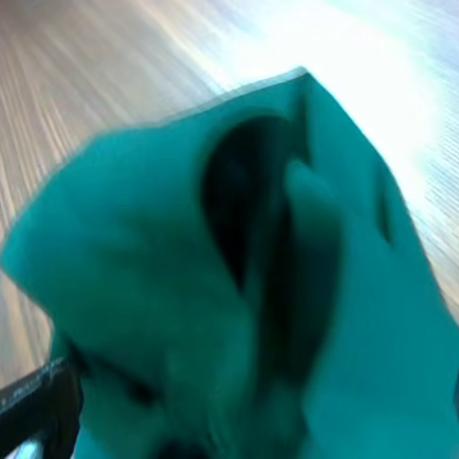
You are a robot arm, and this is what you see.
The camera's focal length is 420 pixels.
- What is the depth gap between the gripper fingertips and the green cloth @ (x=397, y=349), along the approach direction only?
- 3.4 in
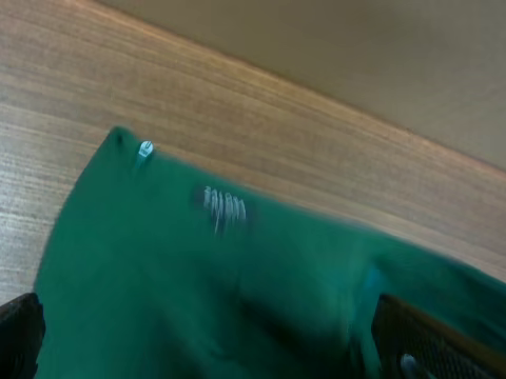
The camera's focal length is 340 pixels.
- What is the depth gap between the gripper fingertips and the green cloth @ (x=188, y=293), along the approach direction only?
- 4.4 in
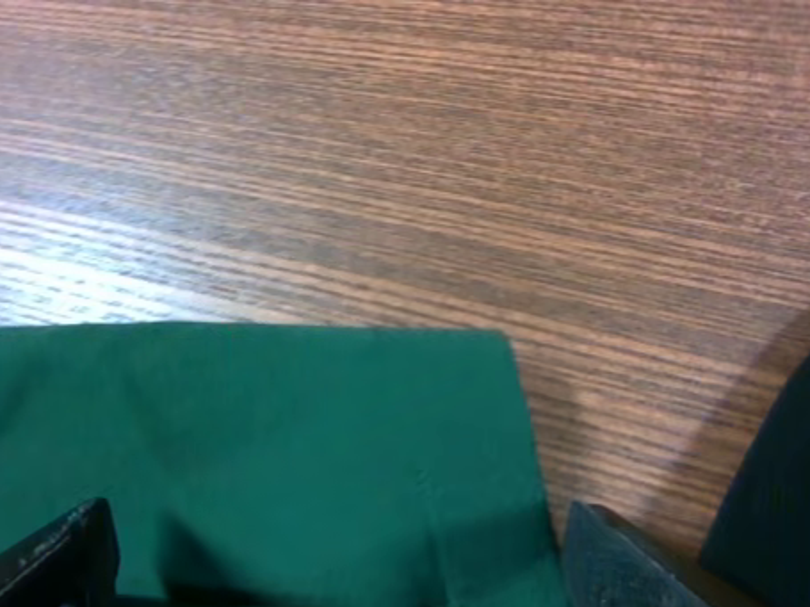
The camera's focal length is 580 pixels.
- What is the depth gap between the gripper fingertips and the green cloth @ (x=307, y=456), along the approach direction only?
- 0.8 in
